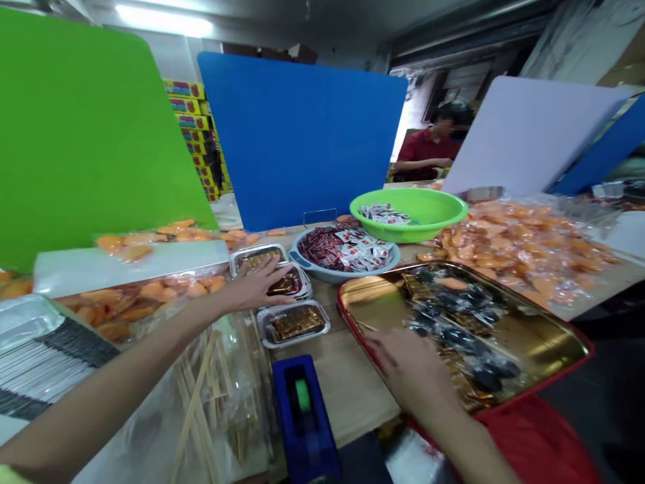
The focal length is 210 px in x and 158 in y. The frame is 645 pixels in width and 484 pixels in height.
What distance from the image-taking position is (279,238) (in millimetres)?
776

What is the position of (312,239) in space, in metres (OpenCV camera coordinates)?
(-0.031, -0.012, 0.614)

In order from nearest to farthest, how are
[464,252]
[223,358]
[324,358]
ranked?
[223,358]
[324,358]
[464,252]

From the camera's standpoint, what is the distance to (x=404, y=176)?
1890mm

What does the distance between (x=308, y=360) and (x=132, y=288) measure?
1.496 ft

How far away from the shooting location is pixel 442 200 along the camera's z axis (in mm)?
611

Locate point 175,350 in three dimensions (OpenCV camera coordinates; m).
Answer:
(-0.180, 0.176, 0.251)

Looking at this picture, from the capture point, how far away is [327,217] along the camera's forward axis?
0.890 metres

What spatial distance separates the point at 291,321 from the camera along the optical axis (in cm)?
41.9

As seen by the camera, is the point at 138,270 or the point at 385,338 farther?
the point at 138,270

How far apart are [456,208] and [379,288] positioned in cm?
36.0

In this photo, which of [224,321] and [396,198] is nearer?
[224,321]

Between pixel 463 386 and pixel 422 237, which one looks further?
pixel 422 237

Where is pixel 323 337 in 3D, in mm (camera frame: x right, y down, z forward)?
(3, 248, 414)

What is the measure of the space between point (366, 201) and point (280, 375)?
2.000 ft

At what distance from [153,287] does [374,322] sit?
1.645 ft

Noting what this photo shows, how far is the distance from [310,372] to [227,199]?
2.511 ft

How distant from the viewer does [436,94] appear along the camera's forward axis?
241.05 inches

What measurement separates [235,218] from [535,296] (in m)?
0.945

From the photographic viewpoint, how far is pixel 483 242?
0.704 meters

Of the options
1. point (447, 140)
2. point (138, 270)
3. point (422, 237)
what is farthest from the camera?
point (447, 140)

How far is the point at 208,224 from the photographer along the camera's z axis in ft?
2.328

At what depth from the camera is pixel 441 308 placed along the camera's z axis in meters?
0.474
